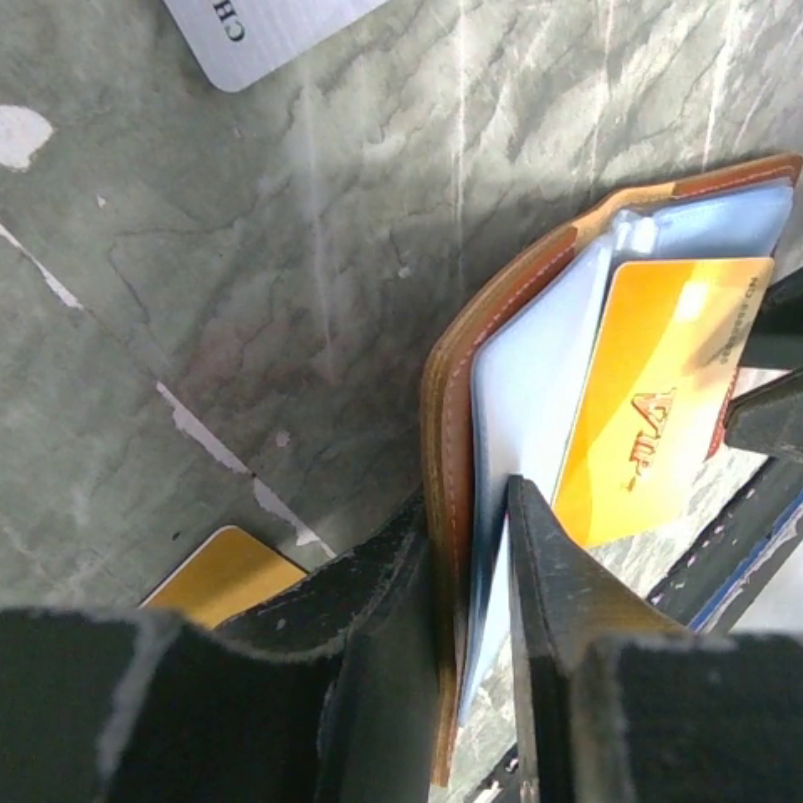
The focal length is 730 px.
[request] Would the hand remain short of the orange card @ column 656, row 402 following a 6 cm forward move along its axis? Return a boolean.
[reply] False
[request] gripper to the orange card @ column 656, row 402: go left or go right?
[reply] Right
